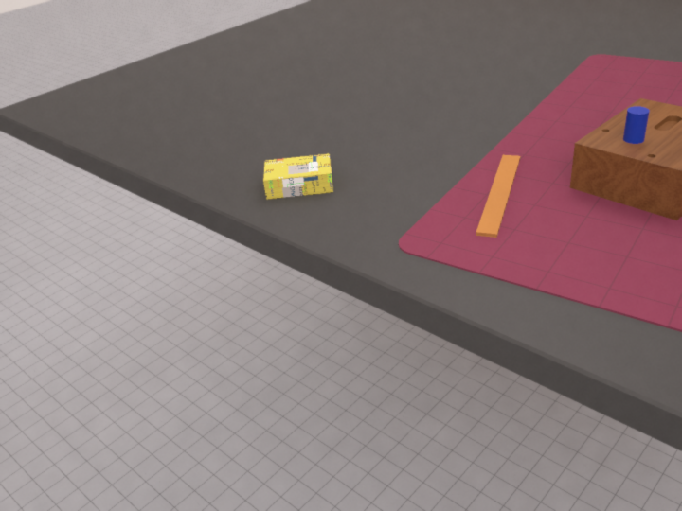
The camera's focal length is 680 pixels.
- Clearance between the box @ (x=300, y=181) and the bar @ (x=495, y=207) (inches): 5.4
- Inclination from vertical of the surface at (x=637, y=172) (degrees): 0
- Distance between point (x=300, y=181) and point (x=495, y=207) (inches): 6.8
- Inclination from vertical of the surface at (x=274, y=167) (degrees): 90
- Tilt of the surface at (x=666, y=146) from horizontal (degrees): 0
